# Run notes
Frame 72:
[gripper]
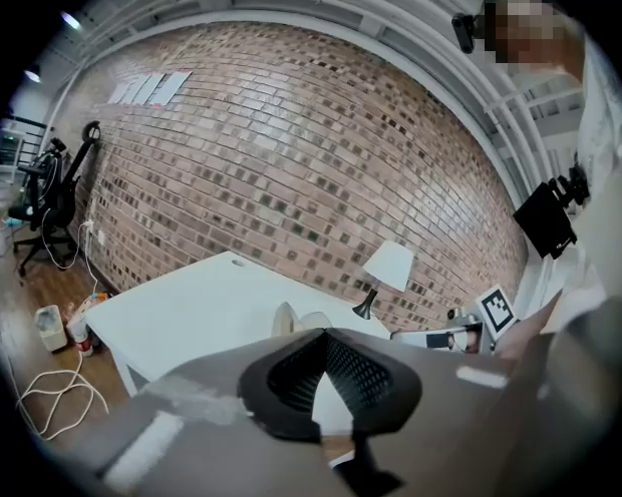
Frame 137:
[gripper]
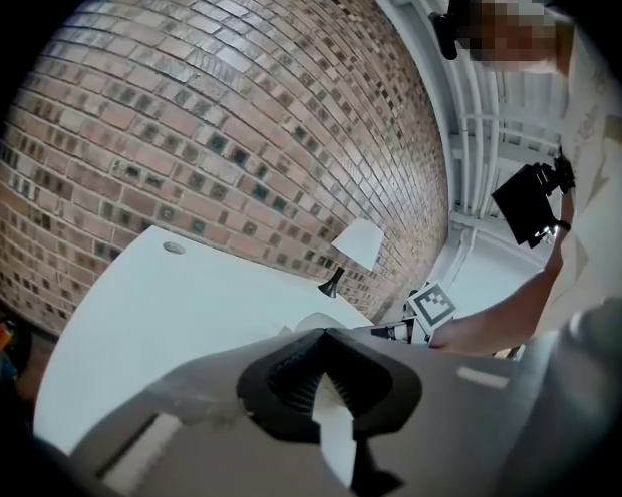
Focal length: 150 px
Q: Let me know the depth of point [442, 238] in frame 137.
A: 1850 millimeters
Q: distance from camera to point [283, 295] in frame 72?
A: 519 millimeters
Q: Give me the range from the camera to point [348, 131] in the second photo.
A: 517 millimeters
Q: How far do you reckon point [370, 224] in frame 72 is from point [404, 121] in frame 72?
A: 671 millimeters
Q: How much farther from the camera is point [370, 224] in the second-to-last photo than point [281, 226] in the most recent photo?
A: 155 millimeters
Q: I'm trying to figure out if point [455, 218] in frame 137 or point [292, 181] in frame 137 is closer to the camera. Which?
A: point [292, 181] in frame 137
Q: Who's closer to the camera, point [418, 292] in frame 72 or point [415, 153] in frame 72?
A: point [415, 153] in frame 72
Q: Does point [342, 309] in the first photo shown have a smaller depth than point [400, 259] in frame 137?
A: yes
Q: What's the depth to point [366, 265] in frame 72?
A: 626 millimeters
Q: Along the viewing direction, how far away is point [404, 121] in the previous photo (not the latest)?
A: 631 millimeters
